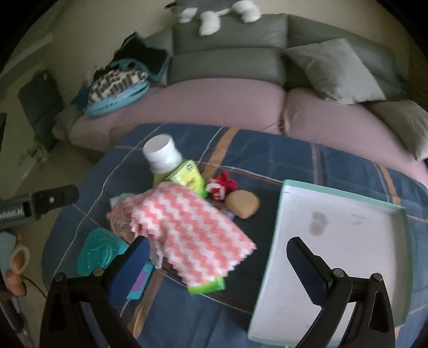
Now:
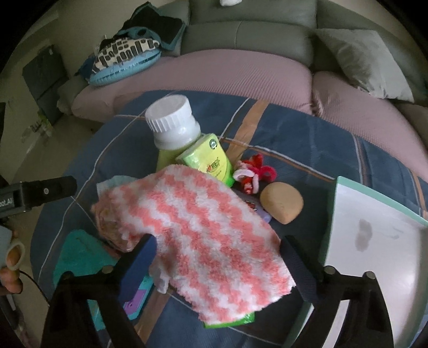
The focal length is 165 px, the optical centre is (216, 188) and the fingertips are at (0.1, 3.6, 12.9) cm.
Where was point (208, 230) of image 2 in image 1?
[190, 226]
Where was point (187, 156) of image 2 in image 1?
[172, 176]
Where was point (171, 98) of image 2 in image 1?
[159, 137]
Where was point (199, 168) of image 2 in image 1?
[181, 184]
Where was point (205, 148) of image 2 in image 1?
[184, 170]
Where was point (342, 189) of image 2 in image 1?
[292, 189]
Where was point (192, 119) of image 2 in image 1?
[175, 151]
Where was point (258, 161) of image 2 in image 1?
[224, 176]
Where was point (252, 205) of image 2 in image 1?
[219, 207]
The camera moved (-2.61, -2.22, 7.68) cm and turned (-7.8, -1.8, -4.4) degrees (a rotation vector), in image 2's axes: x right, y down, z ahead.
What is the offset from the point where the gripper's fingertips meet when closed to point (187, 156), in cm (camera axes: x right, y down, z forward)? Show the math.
In image 1: (172, 176)
Lens distortion: small
Corrected for the turn = (172, 176) rotated by (7.8, 1.8, 4.4) degrees = (179, 150)
Parallax in x = 179 - 187 = -8 px, too small to triangulate
Estimated depth ~ 15.1 cm
Right of the camera ~ -2.8 cm
Down from the camera ~ -3.1 cm
From the fingertips = (right, down, depth) - fingertips = (-2.8, -3.1, 15.1) - (0.1, 3.6, 12.9) = (-2.9, -6.7, 2.2) cm
Between the fingers? no
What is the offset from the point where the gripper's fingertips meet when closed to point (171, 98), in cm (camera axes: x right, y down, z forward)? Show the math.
In image 1: (159, 137)
Lens distortion: too large to triangulate
Estimated depth ~ 15.7 cm
Right of the camera ~ -5.0 cm
Down from the camera ~ -10.0 cm
From the fingertips = (right, down, depth) - fingertips = (-5.0, -10.0, 15.7) - (0.1, 3.6, 12.9) = (-5.1, -13.6, 2.8) cm
Between the fingers? no
